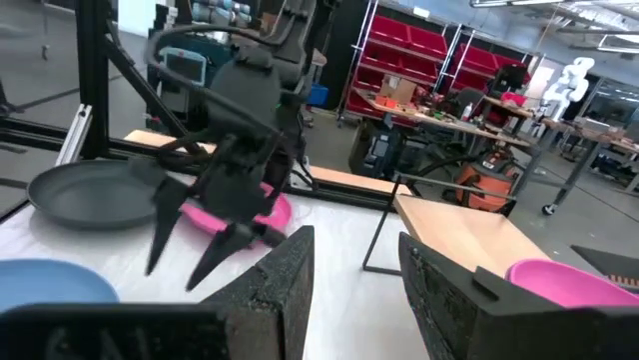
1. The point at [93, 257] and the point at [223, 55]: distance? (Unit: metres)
2.18 m
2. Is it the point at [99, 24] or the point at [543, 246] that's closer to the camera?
the point at [99, 24]
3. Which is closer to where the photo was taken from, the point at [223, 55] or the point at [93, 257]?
the point at [93, 257]
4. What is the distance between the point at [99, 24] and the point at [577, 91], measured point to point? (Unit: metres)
3.34 m
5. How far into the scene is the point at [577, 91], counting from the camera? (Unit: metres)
2.67 m
